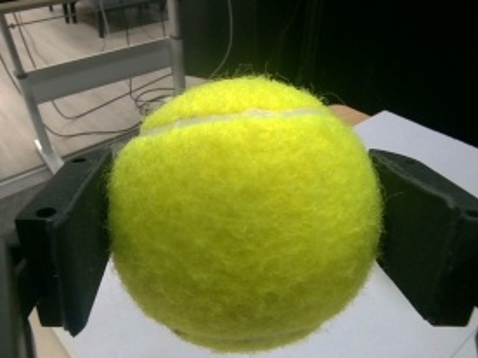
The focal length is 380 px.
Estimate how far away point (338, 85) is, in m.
1.565
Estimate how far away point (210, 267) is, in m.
0.082
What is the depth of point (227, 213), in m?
0.078
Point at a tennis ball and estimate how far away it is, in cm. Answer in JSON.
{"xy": [243, 192], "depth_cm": 7.8}
